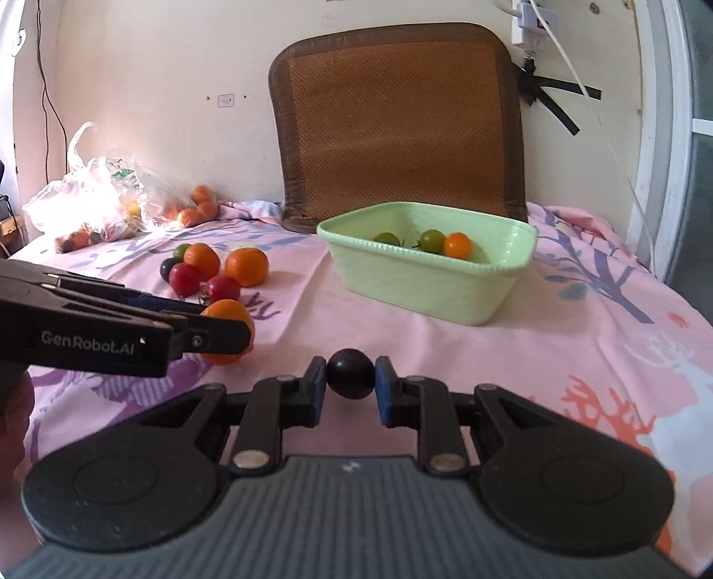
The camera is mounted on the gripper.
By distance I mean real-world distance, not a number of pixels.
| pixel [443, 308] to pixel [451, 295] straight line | 0.014 meters |
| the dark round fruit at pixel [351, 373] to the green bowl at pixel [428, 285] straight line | 0.114 meters |
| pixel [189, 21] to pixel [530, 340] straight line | 0.713 meters |
